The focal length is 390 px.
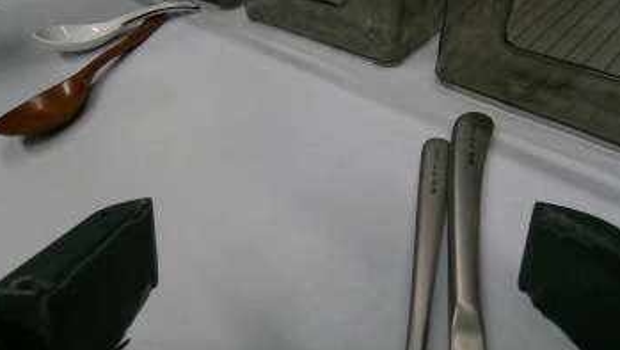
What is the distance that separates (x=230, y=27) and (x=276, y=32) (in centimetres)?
4.5

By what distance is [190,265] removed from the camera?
0.16 metres

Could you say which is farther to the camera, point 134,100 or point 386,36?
point 134,100

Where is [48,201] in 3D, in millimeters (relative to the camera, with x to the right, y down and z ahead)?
(-140, 14, 200)

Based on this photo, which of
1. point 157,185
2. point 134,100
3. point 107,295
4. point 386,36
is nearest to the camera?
point 107,295

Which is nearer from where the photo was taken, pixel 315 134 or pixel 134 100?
pixel 315 134

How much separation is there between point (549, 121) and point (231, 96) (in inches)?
6.89

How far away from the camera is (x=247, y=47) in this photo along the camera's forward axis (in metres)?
0.29

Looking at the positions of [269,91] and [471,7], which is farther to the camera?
[269,91]

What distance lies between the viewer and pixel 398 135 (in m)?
0.20

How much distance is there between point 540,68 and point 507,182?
0.183ft

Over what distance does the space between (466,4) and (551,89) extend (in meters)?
0.06

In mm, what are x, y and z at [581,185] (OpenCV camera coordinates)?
(111, 4, 161)

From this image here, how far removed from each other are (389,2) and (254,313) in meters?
0.17

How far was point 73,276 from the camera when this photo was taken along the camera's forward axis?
60mm

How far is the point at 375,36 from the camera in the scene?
233 millimetres

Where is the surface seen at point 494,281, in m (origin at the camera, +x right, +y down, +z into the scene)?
(0.065, 0.038, 0.138)

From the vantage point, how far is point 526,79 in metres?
0.18

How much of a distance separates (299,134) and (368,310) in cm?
10.4

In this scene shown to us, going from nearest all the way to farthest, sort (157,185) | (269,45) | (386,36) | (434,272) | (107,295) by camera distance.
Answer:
(107,295) → (434,272) → (157,185) → (386,36) → (269,45)

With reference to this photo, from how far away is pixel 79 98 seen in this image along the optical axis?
0.25 meters

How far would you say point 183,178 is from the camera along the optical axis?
19.8 cm

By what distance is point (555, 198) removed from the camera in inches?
6.23
